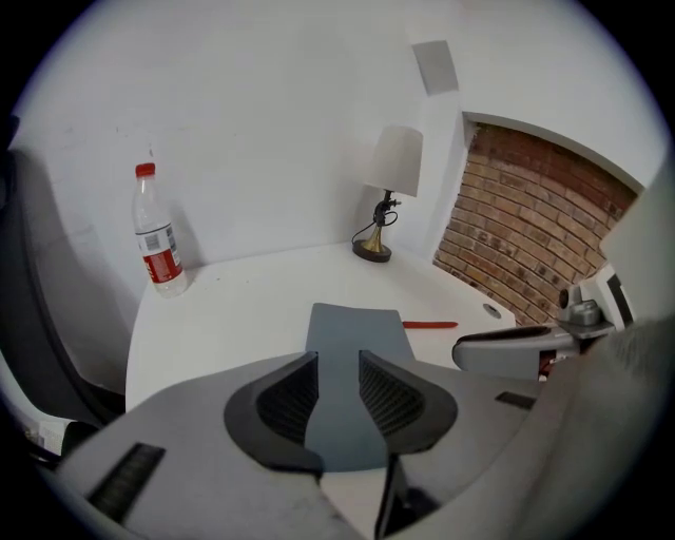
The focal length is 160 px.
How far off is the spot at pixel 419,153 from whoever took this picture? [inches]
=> Approximately 13.6 in.
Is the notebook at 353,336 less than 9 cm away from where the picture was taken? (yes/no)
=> No.
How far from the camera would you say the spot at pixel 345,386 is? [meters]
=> Approximately 0.162 m.
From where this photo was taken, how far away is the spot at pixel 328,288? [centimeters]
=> Approximately 33.3 cm.
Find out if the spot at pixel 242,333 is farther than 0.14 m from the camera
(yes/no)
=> Yes.
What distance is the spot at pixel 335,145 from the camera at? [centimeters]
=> Approximately 37.9 cm.
